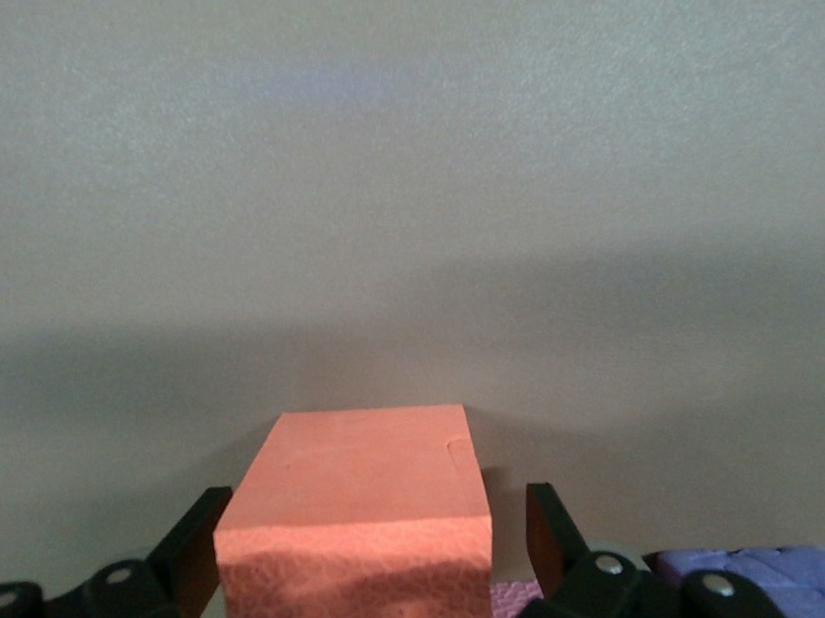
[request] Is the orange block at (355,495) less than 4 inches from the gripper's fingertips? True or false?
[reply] true
